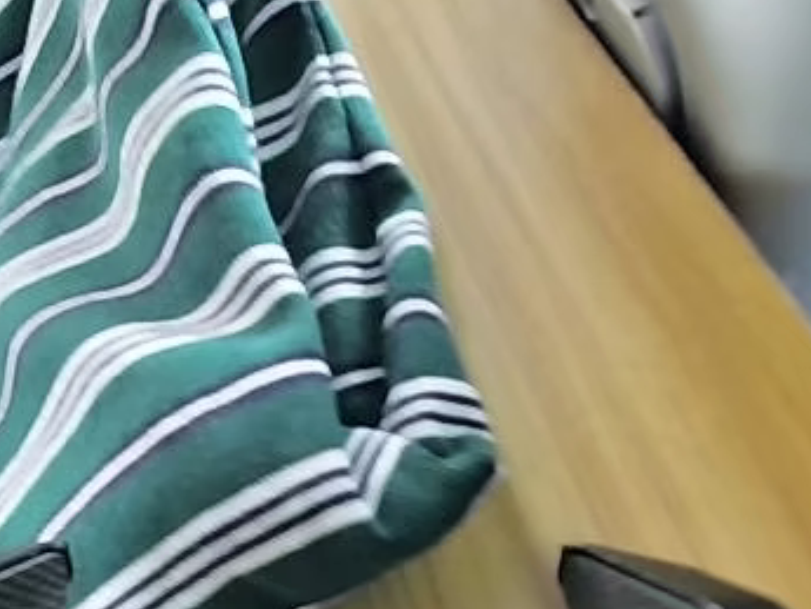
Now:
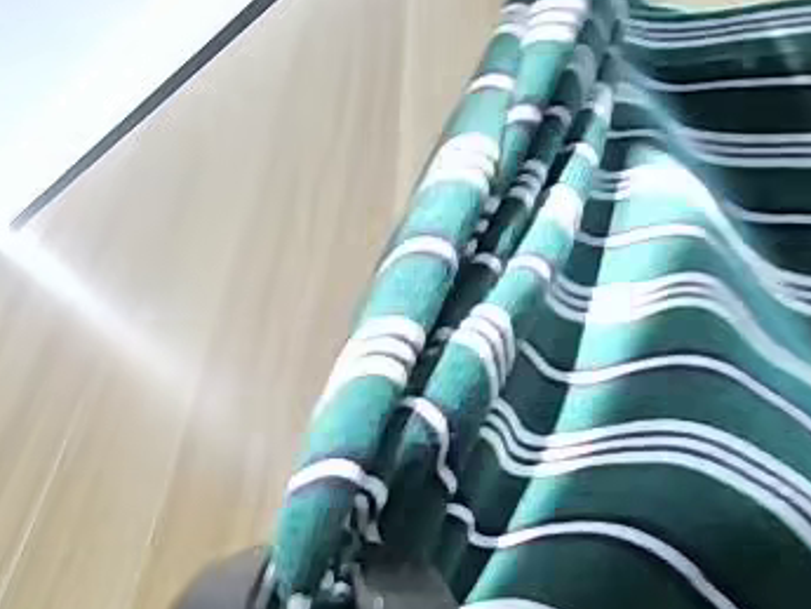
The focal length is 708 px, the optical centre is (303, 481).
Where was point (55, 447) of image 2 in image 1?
out of view
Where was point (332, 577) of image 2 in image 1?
moved
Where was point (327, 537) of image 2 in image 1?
moved
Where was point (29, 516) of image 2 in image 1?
out of view
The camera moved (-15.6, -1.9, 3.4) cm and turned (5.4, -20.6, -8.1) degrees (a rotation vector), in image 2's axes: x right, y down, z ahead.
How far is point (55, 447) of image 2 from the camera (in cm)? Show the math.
In image 1: out of view, so can't triangulate
Depth ≈ 43.7 cm
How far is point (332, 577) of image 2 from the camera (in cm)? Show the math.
In image 1: it moved, so can't triangulate
Depth ≈ 8.4 cm
